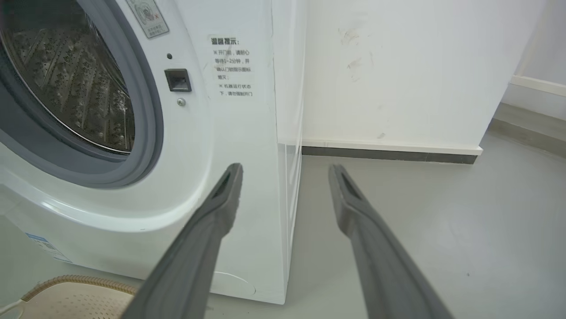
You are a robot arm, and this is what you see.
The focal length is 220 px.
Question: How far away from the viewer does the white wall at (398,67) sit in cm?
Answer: 69.1

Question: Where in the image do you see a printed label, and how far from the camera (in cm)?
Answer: (232,67), 18.2 centimetres

